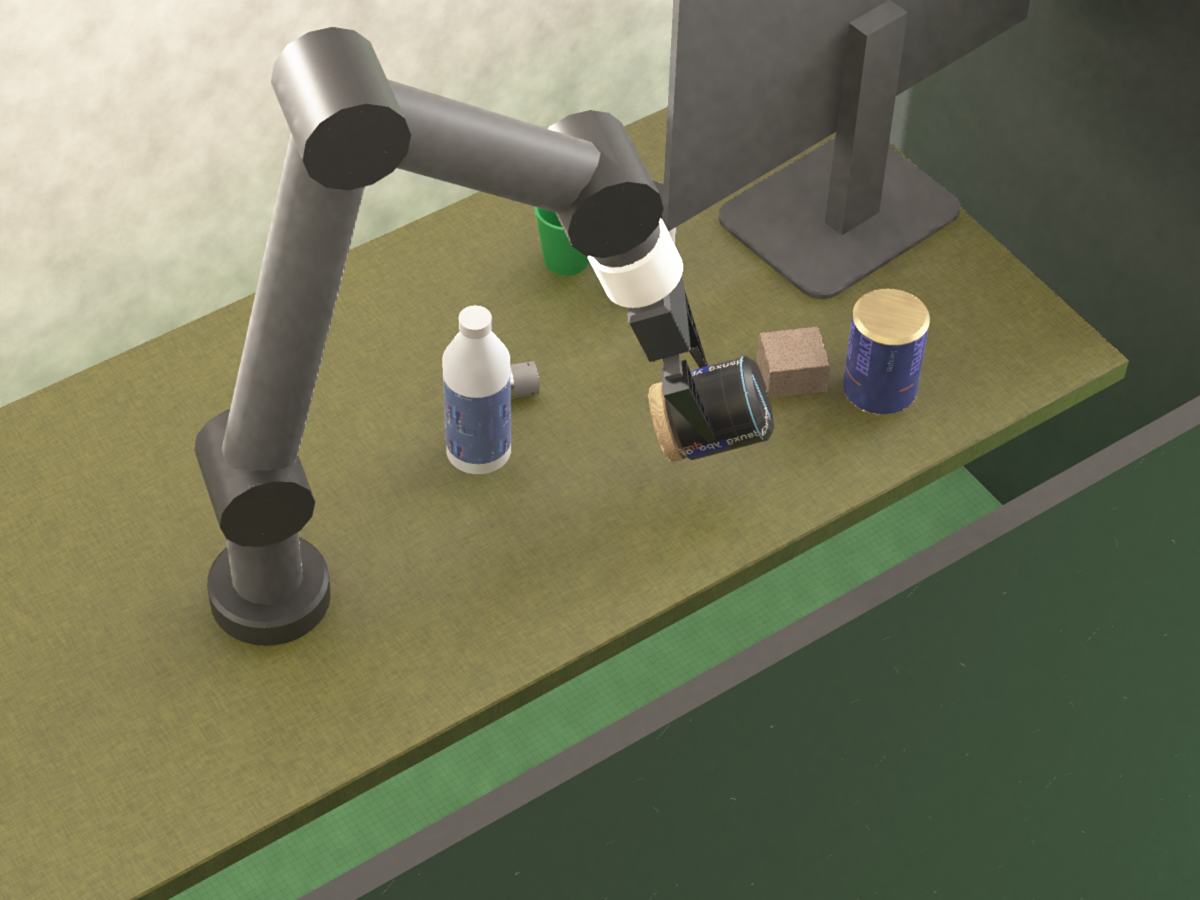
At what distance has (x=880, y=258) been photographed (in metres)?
2.62

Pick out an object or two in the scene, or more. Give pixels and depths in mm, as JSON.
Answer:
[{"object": "can", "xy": [885, 351], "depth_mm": 2419}, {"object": "bottle", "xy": [477, 395], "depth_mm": 2348}]

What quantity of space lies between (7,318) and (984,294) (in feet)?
3.26

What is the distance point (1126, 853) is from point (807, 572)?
2.789 ft

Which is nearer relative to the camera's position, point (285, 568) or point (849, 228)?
point (285, 568)

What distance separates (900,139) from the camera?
3048 mm

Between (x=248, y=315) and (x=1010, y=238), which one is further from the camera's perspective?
(x=1010, y=238)

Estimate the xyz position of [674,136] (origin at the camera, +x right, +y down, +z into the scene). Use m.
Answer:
(0.070, -0.293, 2.367)

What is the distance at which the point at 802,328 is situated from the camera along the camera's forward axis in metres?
2.51

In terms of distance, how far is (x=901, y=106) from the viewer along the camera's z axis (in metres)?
3.01

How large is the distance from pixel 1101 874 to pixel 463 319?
0.78 m

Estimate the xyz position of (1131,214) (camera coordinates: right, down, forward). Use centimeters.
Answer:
(57.2, -25.3, 272.2)

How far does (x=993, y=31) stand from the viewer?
2649mm

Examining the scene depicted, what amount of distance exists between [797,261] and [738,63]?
31.0cm

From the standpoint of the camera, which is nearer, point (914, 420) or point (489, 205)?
point (914, 420)

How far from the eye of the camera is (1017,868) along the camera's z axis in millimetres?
2205

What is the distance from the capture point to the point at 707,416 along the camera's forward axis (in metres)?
2.29

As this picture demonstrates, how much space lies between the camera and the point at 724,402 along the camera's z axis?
90.73 inches
